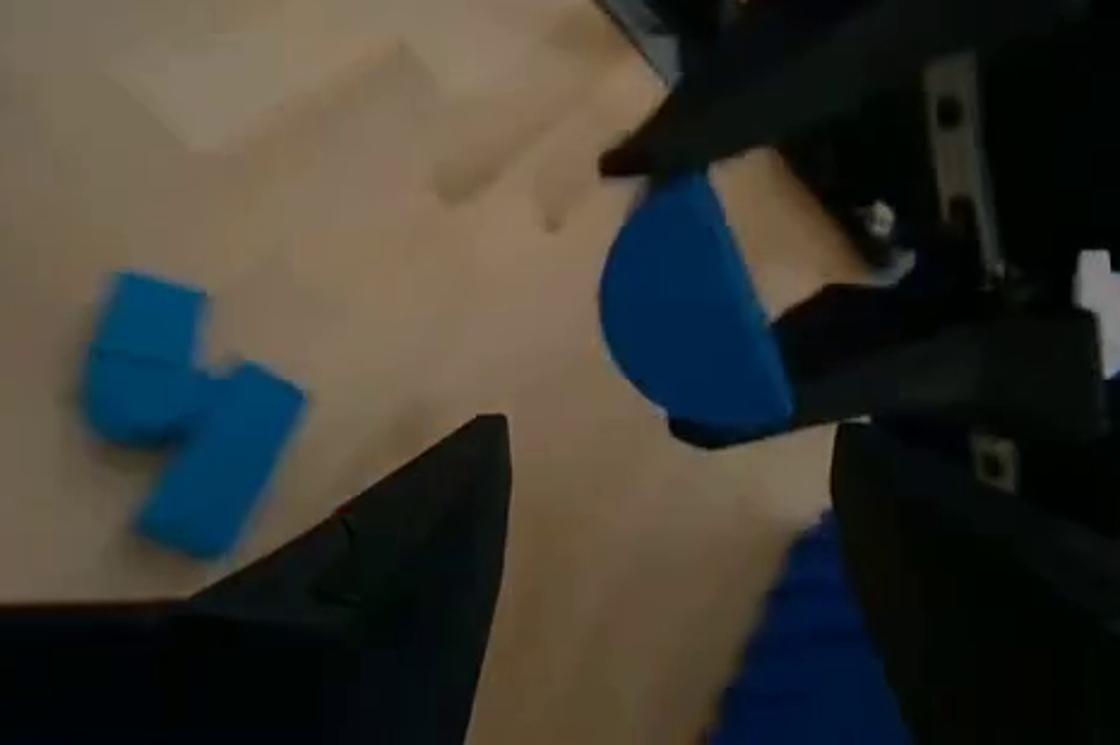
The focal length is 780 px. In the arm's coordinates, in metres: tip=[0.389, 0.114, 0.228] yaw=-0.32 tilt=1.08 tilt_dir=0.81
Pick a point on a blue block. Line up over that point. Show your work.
Blue block: at (198, 508)
Spot straight below the gripper: (208, 650)
Offset right in the picture ≈ -0.021 m
Offset up in the picture ≈ 0.036 m
Picture right, in the arm's axes = (cos(yaw), sin(yaw)) = (cos(-0.32), sin(-0.32)) = (0.949, -0.315)
Picture up, in the arm's axes = (-sin(yaw), cos(yaw)) = (0.315, 0.949)
Move = offset right * picture right + offset up * picture up = -0.021 * (0.949, -0.315) + 0.036 * (0.315, 0.949) = (-0.009, 0.041) m
Goal = tip + move = (0.389, 0.114) + (-0.009, 0.041) = (0.380, 0.155) m
Length of the move = sqrt((-0.009)^2 + 0.041^2) = 0.042 m
Already lined up (within 0.02 m)? 0.042 >= 0.02, so no
